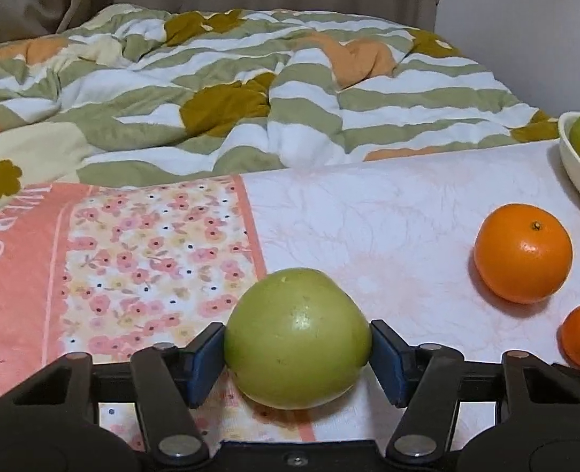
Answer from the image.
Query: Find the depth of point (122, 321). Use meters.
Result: About 0.175 meters.
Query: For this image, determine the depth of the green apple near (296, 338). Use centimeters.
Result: The green apple near (296, 338) sits about 12.5 centimeters away.
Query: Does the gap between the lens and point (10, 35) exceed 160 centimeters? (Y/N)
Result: N
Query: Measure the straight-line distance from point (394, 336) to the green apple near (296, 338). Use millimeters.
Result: About 34 millimeters, straight-line.
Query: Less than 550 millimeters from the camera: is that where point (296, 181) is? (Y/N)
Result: Y
